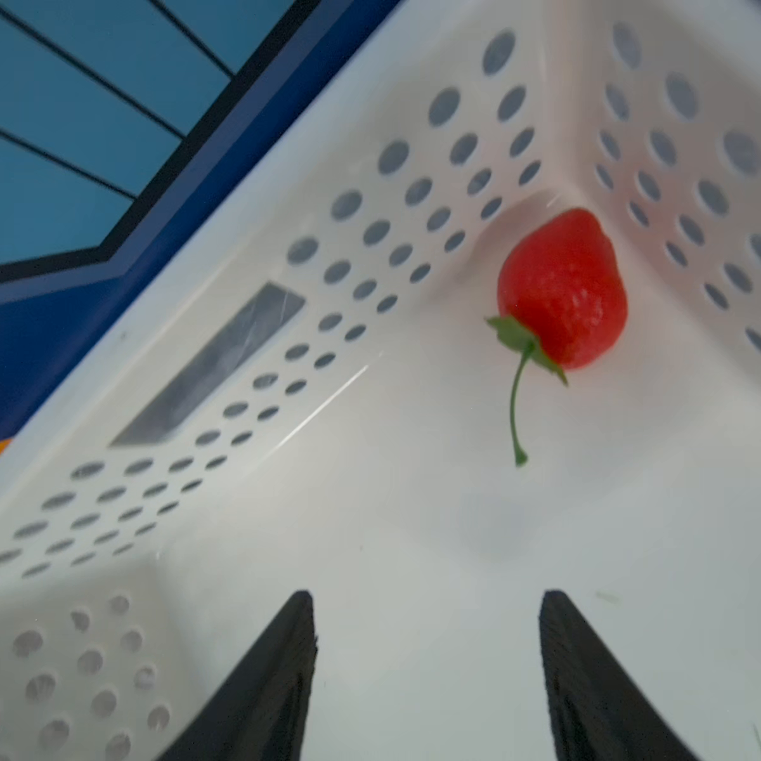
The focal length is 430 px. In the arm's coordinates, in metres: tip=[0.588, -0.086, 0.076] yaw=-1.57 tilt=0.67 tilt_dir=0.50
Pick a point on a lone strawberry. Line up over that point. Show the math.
Lone strawberry: pixel (564, 290)
Going straight down, the gripper lands at: (487, 548)
Error right in the picture ≈ 0.029 m
Error up in the picture ≈ 0.075 m
Picture right, in the arm's axes = (cos(yaw), sin(yaw)) = (cos(-1.57), sin(-1.57)) = (0.001, -1.000)
Picture up, in the arm's axes = (-sin(yaw), cos(yaw)) = (1.000, 0.001)
Move = error right · picture right + error up · picture up = 0.029 · (0.001, -1.000) + 0.075 · (1.000, 0.001) = (0.075, -0.029) m
New position = tip + move = (0.588, -0.086) + (0.075, -0.029) = (0.663, -0.115) m
Distance to move = √(0.075² + (-0.029)²) = 0.080 m
Lined up before moving (within 0.02 m)? 0.080 ≥ 0.02, so no
